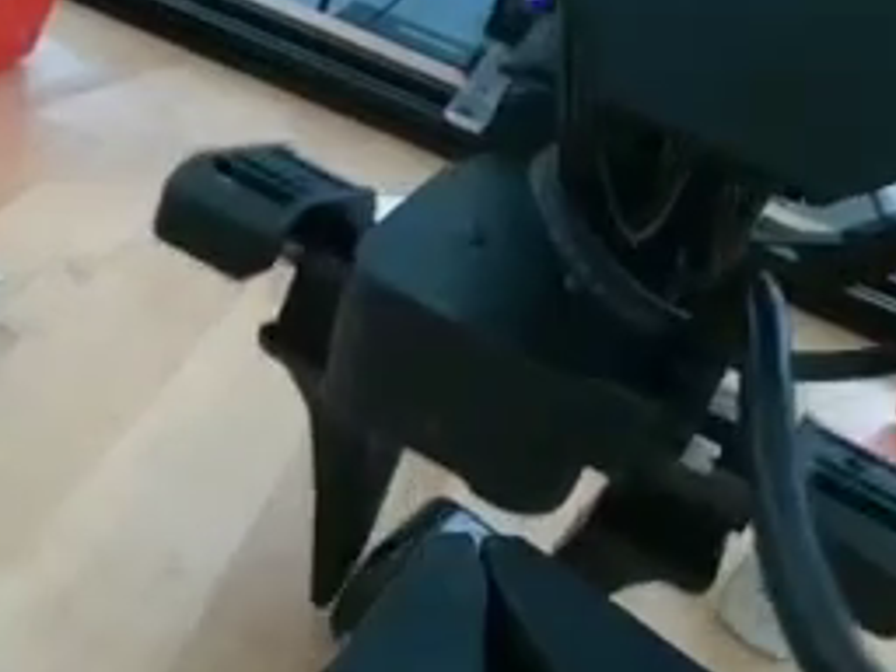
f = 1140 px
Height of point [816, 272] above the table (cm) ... 2.1
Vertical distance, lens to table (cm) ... 20.3
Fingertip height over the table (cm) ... 13.6
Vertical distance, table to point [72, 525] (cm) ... 0.0
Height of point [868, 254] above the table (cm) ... 4.0
